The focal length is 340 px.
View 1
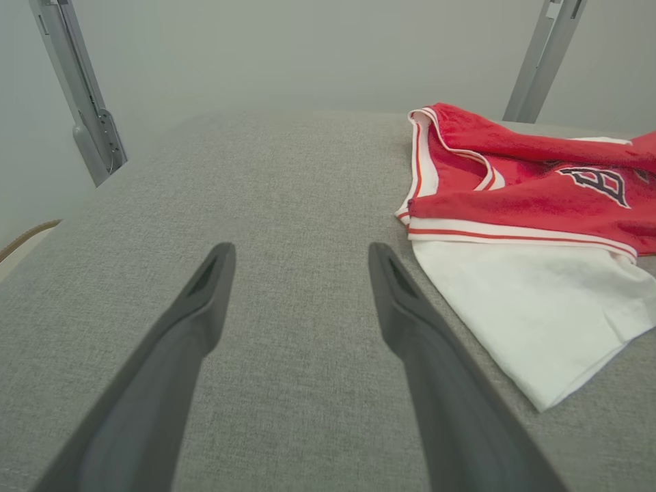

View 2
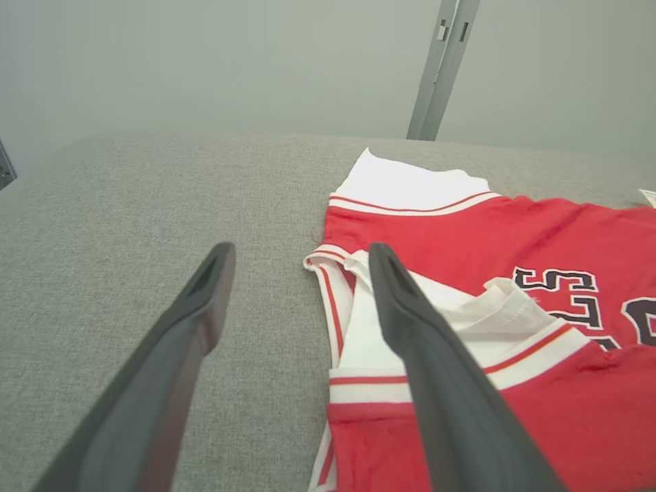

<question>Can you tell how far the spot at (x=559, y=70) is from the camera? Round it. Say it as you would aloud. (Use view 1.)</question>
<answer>twenty-seven inches</answer>
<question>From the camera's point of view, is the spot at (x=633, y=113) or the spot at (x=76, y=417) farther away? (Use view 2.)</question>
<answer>the spot at (x=633, y=113)</answer>
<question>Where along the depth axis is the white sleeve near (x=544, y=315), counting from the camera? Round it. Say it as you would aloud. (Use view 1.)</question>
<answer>eight inches</answer>
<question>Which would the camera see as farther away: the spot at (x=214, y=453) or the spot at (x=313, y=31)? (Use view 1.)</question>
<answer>the spot at (x=313, y=31)</answer>
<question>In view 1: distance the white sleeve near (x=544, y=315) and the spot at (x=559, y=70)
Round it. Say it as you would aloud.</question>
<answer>twenty-eight inches</answer>
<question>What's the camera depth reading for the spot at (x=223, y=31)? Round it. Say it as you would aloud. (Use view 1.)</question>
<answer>twenty-six inches</answer>
